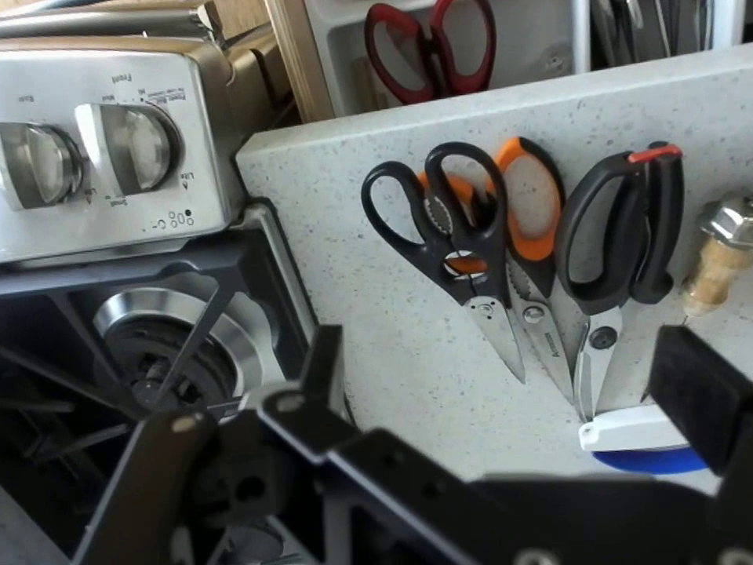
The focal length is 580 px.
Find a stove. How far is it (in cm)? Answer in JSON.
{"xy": [95, 303], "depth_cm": 45.5}
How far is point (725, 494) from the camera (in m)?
0.08
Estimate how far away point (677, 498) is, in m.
0.09
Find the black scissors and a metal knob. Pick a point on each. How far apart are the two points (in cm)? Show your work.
Black scissors: at (645, 213), depth ≈ 32.4 cm
Metal knob: at (28, 154), depth ≈ 35.2 cm
Gap in the image plane ≈ 36.7 cm
Depth gap = 35.2 - 32.4 = 2.8 cm
Straight-line distance = √(gap in the image plane² + depth gap²) = √(36.7² + 2.8²) = 36.8 cm
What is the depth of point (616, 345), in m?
0.41
